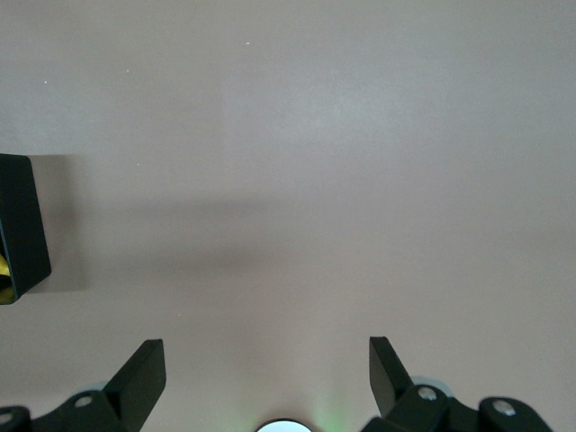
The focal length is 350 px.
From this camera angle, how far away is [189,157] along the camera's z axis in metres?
0.605

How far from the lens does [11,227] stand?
1.768ft

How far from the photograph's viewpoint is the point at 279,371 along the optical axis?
69.1cm

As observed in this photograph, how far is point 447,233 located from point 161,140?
538 millimetres

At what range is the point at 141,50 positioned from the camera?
0.569m

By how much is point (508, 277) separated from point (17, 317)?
3.081 ft

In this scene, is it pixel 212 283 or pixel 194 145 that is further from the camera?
pixel 212 283

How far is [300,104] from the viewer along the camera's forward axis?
23.24 inches

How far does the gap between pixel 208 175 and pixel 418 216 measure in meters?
0.384

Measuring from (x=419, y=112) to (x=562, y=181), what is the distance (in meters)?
0.293

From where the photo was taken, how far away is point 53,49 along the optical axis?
0.566 metres

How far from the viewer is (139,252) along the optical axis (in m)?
0.638

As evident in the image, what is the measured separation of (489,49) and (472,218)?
289mm

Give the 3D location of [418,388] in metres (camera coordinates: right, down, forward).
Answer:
(0.040, 0.054, 0.109)

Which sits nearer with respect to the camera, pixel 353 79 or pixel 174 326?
pixel 353 79

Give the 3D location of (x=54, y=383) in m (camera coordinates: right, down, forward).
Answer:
(-0.471, 0.332, 0.689)

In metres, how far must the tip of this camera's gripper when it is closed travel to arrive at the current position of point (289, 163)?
0.472

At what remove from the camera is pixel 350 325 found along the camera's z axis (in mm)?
673

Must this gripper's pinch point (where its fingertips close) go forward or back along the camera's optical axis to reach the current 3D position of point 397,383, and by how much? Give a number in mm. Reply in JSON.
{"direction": "back", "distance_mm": 50}

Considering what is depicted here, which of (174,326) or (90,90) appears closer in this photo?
(90,90)

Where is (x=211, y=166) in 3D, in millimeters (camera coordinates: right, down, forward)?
(-138, -90, 608)

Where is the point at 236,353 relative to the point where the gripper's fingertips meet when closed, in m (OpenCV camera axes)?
(-0.095, 0.207, 0.518)

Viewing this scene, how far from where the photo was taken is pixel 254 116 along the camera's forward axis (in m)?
0.593

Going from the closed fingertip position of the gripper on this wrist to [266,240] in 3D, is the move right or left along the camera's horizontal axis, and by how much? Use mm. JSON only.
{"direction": "left", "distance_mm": 32}

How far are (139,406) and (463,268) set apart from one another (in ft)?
2.144
